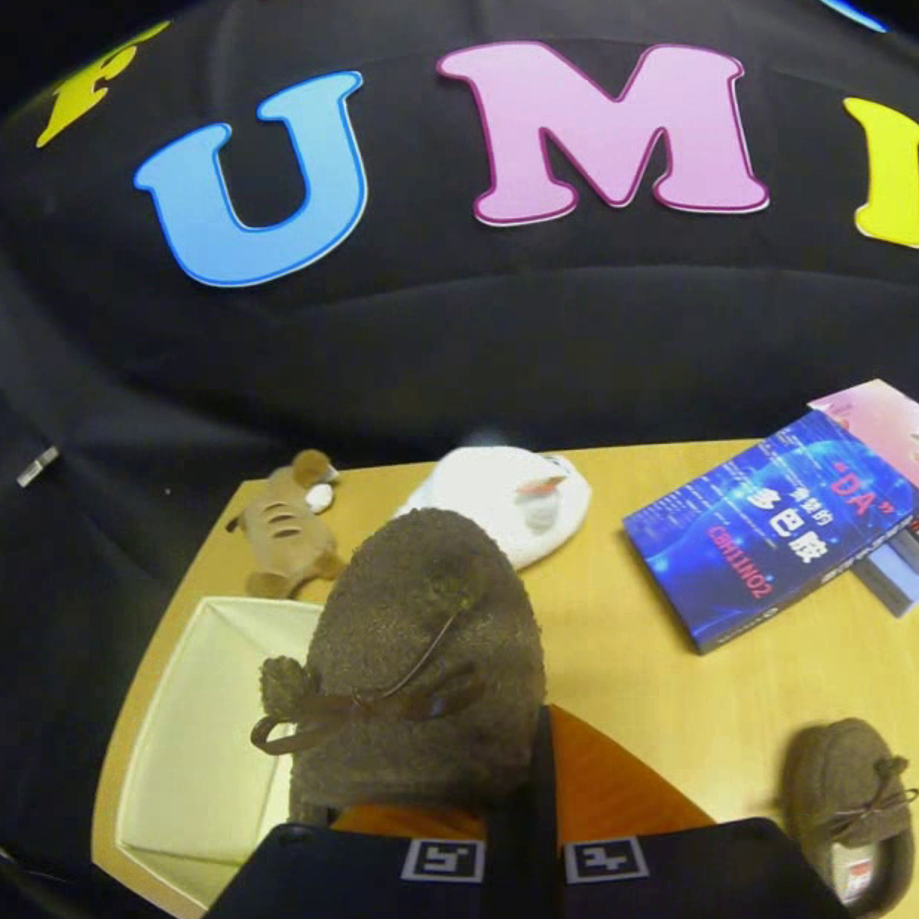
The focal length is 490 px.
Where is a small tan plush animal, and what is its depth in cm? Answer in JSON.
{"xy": [288, 526], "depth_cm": 53.7}
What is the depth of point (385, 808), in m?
0.084
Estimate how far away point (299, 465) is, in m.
0.612
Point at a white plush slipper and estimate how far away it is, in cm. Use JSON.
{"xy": [518, 501], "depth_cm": 43.3}
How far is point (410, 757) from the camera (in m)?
0.099
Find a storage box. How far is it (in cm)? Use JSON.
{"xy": [199, 763], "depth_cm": 27.1}
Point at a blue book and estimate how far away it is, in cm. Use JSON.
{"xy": [769, 533], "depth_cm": 40.2}
